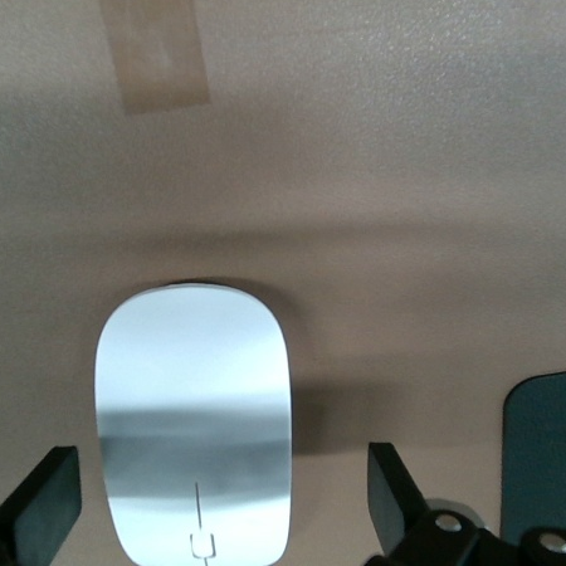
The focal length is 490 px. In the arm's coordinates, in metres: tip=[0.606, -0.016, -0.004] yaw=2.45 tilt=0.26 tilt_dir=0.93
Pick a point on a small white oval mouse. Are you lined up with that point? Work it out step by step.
Small white oval mouse: pixel (195, 405)
Where the gripper would land: (226, 453)
Error right in the picture ≈ -0.007 m
Error up in the picture ≈ 0.026 m
Picture right, in the arm's axes = (cos(yaw), sin(yaw)) = (cos(2.45), sin(2.45)) = (-0.770, 0.638)
Picture up, in the arm's axes = (-sin(yaw), cos(yaw)) = (-0.638, -0.770)
Move = error right * picture right + error up * picture up = -0.007 * (-0.770, 0.638) + 0.026 * (-0.638, -0.770) = (-0.011, -0.024) m
Goal = tip + move = (0.606, -0.016) + (-0.011, -0.024) = (0.595, -0.040) m
Distance to move = sqrt((-0.011)^2 + (-0.024)^2) = 0.026 m
Lined up (within 0.02 m)? 0.026 >= 0.02, so no
